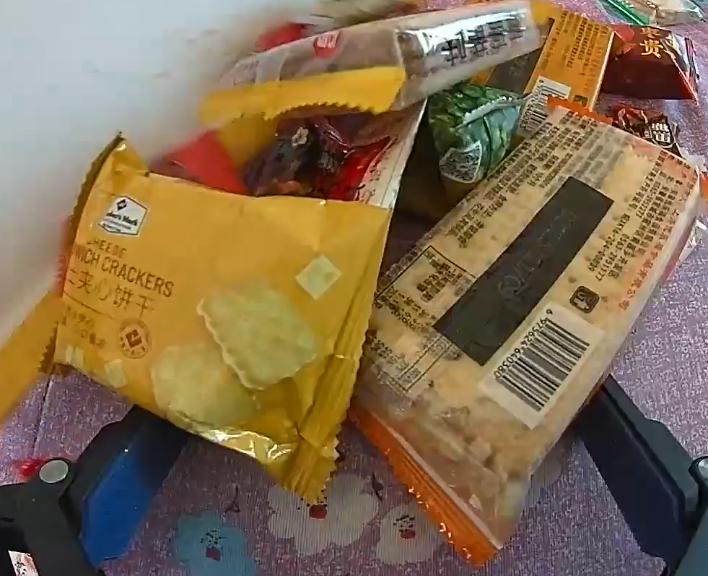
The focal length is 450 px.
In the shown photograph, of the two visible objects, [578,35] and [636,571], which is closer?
[636,571]

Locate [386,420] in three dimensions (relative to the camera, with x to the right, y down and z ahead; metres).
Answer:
(0.007, 0.028, 0.092)

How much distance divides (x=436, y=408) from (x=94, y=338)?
0.076 m

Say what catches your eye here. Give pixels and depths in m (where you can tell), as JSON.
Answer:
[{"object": "green pack", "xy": [470, 129], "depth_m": 0.107}, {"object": "clear orange-edged crisp pack", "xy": [535, 292]}]

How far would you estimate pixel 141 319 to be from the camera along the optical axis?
0.283ft

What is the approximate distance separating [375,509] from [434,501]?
0.72 inches

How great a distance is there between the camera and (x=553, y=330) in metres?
0.090

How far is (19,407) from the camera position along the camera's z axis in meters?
0.112

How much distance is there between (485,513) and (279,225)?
0.072 metres

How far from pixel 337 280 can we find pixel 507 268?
40 mm

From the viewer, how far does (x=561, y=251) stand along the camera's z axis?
0.098 m

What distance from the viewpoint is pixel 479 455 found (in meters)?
0.082

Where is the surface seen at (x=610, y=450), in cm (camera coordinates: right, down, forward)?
(5.7, 3.8, 8.4)

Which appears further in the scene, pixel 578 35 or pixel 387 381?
pixel 578 35

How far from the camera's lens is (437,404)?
88 millimetres

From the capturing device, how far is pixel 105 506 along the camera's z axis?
6.9 cm

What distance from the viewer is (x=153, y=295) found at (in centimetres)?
8.7
